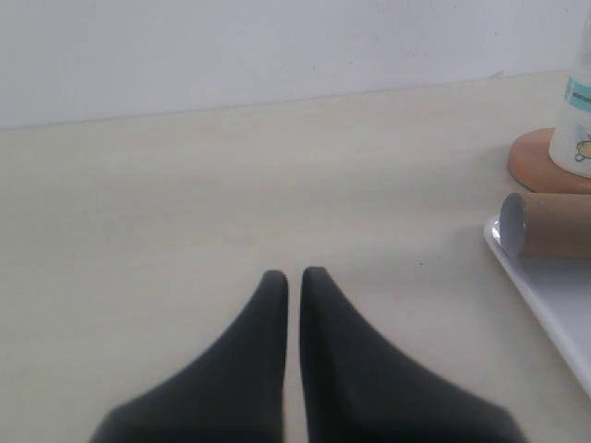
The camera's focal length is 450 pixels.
[request] please estimate depth for pixel (484,232)
I need it in cm.
[reply] approximately 36.8 centimeters
[request] please estimate depth for pixel (184,378)
I need it in cm.
[reply] approximately 6.7 centimeters
[request] please estimate depth for pixel (250,372)
I need it in cm.
[reply] approximately 6.8 centimeters
[request] please estimate depth for pixel (114,219)
I need it in cm.
[reply] approximately 43.2 centimeters
[request] please estimate depth for pixel (408,186)
I need it in cm.
[reply] approximately 44.3 centimeters
[request] please estimate depth for pixel (380,24)
I need it in cm.
[reply] approximately 59.2 centimeters
[request] Please tell me the depth of pixel (314,369) as seen from the camera. I need it in cm.
[reply] approximately 9.0 centimeters
